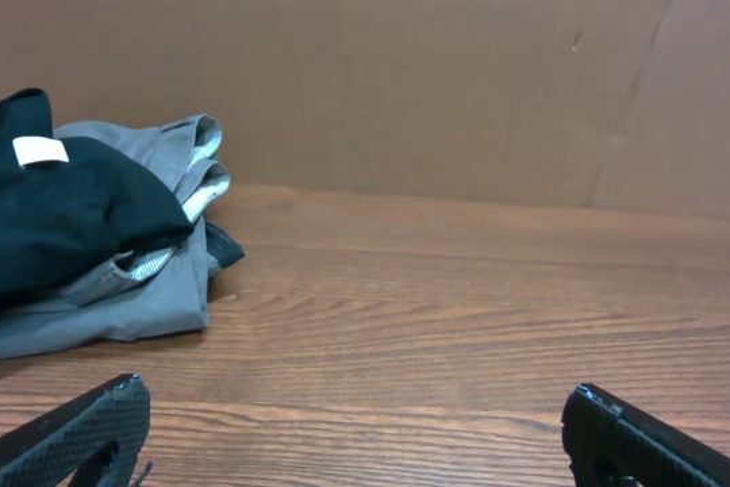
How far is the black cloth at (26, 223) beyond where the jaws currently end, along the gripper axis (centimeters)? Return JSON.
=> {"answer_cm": 18.9}
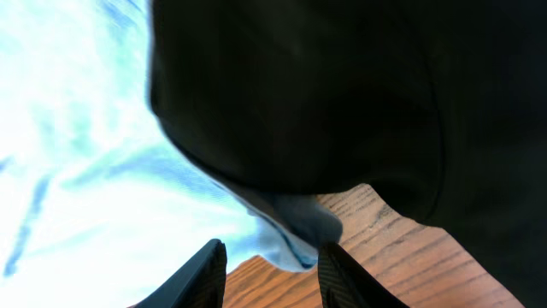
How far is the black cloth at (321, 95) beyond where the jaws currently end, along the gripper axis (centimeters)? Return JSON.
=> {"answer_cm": 4.0}
